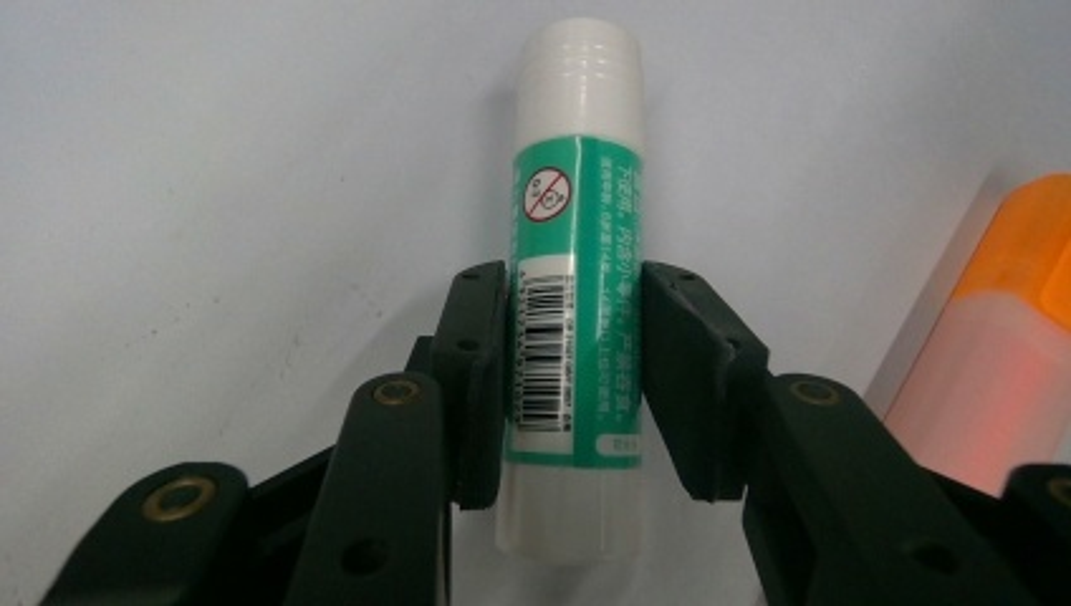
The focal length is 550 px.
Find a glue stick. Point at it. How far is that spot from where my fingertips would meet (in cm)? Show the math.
Where the fingertips would meet: at (583, 339), depth ≈ 11.4 cm
Glue stick: at (569, 475), depth ≈ 8.1 cm
Ahead = object depth - fingertip depth = 8.1 - 11.4 = -3.3 cm
Right of the fingertips ≈ -0.5 cm
Down from the fingertips ≈ 1.8 cm
Total distance = √(ahead² + right² + down²) = √((-3.3)² + (-0.5)² + 1.8²) = 3.8 cm
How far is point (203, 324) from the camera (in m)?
0.107
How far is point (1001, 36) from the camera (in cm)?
14.2
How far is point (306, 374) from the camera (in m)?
0.107
